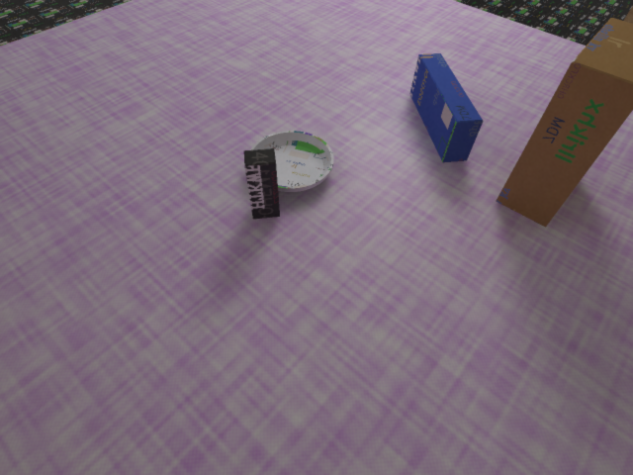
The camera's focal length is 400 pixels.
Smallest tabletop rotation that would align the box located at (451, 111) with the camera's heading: 9°
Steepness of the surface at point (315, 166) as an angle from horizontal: 0°
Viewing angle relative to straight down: 38°
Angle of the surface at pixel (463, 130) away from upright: 0°
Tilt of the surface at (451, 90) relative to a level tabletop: 0°
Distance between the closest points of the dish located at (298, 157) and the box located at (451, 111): 3.6 inches
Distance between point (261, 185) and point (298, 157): 2.9 inches
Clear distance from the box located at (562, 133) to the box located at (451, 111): 1.5 inches
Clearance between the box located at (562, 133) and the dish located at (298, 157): 5.0 inches
